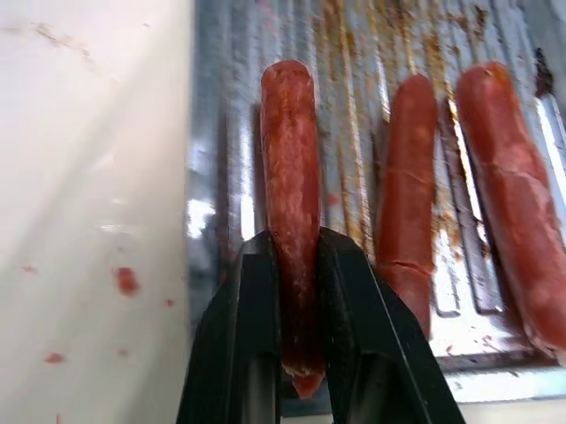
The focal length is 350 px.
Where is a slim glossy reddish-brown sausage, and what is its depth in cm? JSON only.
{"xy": [405, 234], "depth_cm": 10.1}
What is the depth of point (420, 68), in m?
0.132
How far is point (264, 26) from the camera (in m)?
0.132
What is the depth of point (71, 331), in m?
0.108
